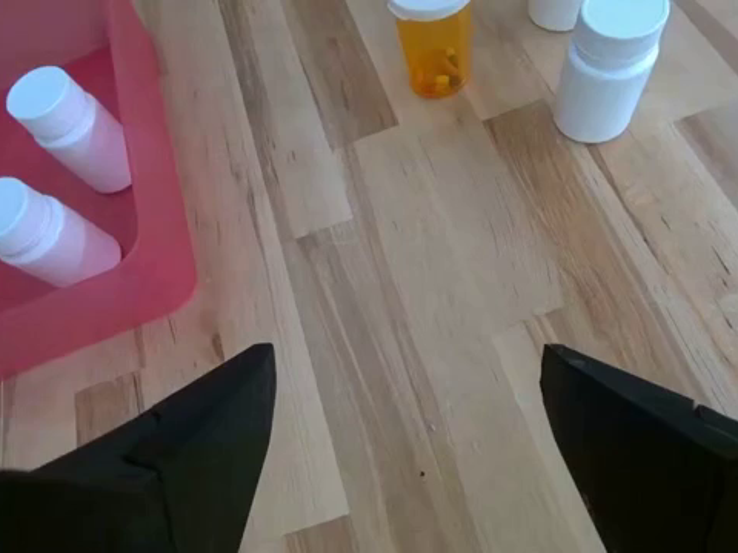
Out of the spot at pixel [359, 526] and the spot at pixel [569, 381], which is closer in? the spot at pixel [569, 381]
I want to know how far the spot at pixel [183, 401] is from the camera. approx. 76 mm
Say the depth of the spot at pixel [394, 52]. approx. 320 mm
